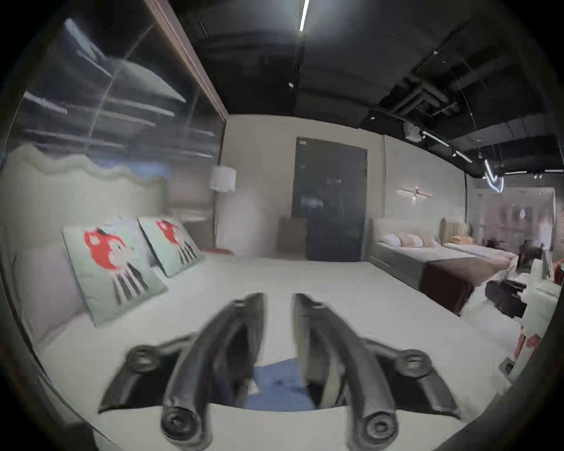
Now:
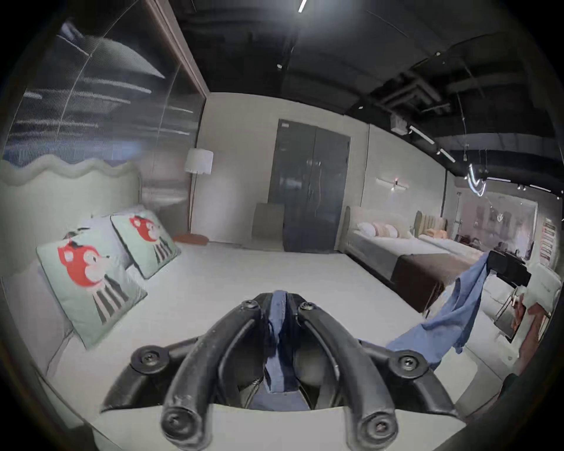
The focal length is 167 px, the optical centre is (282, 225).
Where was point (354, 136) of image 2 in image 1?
[370, 148]
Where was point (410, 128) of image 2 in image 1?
[423, 133]
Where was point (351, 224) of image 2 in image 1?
[375, 236]
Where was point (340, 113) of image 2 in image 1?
[354, 126]
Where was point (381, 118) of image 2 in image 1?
[394, 128]
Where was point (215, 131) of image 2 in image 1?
[237, 151]
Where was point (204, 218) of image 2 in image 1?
[229, 234]
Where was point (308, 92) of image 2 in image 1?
[321, 109]
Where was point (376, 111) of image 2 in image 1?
[389, 120]
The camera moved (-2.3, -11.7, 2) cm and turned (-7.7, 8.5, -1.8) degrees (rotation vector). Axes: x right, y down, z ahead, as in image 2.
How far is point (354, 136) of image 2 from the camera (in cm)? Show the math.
Same point in image 1: (370, 148)
Lens distortion: too large to triangulate
Depth by eye ≈ 289.0 cm
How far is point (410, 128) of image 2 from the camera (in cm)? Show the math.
Same point in image 1: (423, 133)
Lens distortion: too large to triangulate
Depth by eye ≈ 215.4 cm
